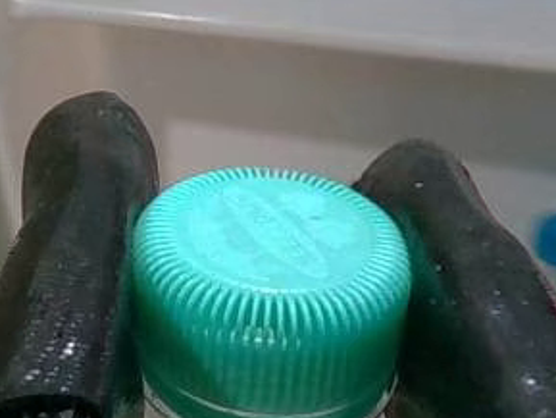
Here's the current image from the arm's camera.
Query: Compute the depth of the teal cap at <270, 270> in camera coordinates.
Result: ~0.073 m
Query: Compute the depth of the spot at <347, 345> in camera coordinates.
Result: ~0.072 m
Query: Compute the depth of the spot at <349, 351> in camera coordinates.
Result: ~0.073 m
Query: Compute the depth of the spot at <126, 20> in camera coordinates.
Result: ~0.342 m
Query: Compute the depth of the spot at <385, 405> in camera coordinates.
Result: ~0.085 m
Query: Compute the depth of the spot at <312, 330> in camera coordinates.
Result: ~0.070 m
